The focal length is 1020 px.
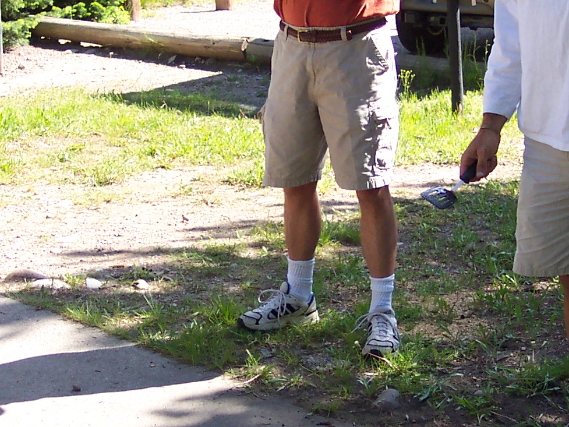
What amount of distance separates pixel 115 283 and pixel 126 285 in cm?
7

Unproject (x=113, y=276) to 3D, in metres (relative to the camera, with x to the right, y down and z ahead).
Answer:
(-0.83, 0.31, 5.17)

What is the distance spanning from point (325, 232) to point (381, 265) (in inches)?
57.3

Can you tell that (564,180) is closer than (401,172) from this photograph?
Yes

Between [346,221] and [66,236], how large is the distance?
1537mm

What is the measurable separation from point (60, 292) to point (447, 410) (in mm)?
2143

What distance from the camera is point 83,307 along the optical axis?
4.80m

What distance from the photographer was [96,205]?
636 cm

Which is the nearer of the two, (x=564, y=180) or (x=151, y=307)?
(x=564, y=180)

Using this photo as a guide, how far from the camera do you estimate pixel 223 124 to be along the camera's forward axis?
8.00m

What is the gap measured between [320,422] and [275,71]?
1440mm

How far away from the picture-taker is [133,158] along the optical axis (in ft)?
23.9

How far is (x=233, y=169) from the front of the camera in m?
6.92

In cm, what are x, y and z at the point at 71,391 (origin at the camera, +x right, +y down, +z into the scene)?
(-79, 66, 402)

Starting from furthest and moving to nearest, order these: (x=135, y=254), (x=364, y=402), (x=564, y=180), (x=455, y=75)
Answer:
(x=455, y=75) → (x=135, y=254) → (x=364, y=402) → (x=564, y=180)

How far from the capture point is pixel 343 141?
4067 mm

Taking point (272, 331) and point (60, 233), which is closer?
point (272, 331)

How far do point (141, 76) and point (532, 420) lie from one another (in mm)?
7372

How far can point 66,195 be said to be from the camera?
21.6 feet

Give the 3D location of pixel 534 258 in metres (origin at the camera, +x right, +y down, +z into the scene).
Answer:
(0.76, 0.14, 3.04)

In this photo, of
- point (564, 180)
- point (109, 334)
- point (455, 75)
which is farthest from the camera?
point (455, 75)

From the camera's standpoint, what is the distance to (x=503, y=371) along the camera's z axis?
3879mm

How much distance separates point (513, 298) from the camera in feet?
14.9
